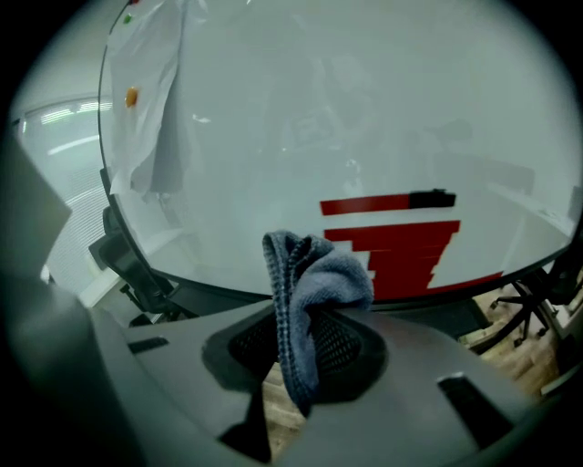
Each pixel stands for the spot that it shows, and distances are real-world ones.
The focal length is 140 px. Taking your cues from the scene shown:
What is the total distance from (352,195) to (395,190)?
9.8 cm

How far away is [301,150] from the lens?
0.266 meters

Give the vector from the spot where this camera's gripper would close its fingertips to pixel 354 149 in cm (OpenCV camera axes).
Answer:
(12.7, -22.6, 13.6)

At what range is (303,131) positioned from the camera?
24.7 centimetres

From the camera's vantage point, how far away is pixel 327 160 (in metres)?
0.264

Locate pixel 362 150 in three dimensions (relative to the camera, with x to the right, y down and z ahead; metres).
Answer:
(0.135, -0.169, 0.240)

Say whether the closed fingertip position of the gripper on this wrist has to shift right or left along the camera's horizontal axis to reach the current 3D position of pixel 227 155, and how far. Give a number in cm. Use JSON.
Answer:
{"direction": "left", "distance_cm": 16.8}

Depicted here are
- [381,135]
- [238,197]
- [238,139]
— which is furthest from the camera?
[238,197]

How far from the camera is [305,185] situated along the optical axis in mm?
300

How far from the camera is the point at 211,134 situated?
0.284 metres

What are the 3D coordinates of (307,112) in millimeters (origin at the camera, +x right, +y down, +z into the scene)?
(24, -247, 227)

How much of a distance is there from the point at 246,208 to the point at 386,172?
0.351 m

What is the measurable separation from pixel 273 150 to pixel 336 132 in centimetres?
13.9

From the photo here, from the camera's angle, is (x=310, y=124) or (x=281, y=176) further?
(x=281, y=176)

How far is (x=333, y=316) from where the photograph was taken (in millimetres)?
77

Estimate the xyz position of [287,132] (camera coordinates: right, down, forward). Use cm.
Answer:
(-1.8, -21.5, 25.4)

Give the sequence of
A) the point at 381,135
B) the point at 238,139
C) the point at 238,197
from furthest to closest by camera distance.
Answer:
the point at 238,197 → the point at 238,139 → the point at 381,135

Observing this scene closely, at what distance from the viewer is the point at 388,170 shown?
243 millimetres

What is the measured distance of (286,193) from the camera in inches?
12.52

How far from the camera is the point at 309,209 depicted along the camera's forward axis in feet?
1.061

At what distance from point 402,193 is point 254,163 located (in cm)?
34.7

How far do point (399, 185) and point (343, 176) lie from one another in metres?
0.127

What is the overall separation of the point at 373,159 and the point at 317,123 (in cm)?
13.7

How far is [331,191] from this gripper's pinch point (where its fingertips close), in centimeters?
25.3

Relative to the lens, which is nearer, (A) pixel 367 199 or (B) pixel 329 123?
(B) pixel 329 123

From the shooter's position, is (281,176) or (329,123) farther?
(281,176)
